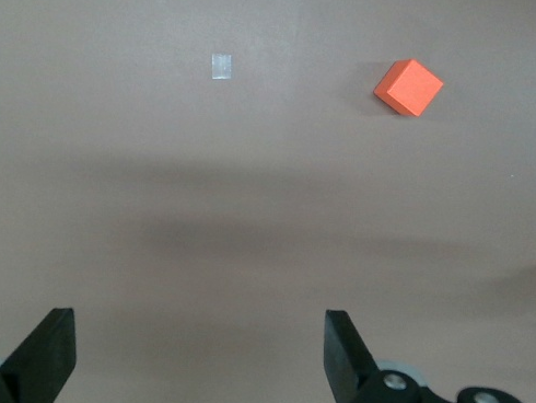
Q: Estimate the left/right move needed to align the gripper with the orange cube. [mm]
A: right 223
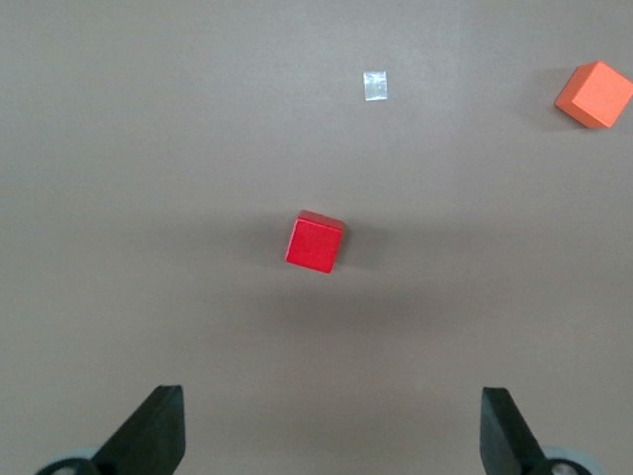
Q: Estimate the left/right move needed to align the gripper with the red cube. [mm]
A: left 43
